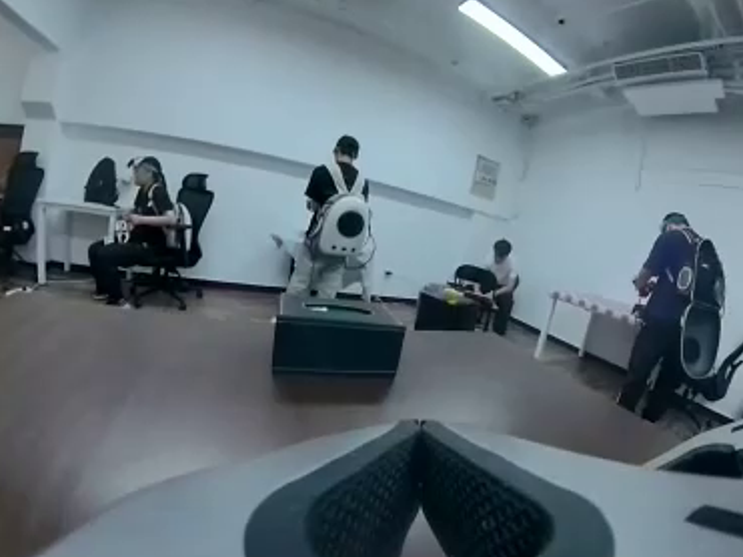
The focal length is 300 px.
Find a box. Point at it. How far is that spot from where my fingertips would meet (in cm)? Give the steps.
Where the fingertips would meet: pixel (436, 406), depth: about 11.0 cm
Box: pixel (319, 335), depth: about 47.3 cm
Forward = object depth - fingertip depth = 47.3 - 11.0 = 36.3 cm
Right of the fingertips: about -16.3 cm
Down from the fingertips: about 5.8 cm
Straight-line distance = sqrt(forward^2 + right^2 + down^2) = sqrt(36.3^2 + (-16.3)^2 + 5.8^2) = 40.2 cm
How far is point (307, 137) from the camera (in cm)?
322.6
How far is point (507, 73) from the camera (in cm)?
362.1
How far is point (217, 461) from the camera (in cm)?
26.8
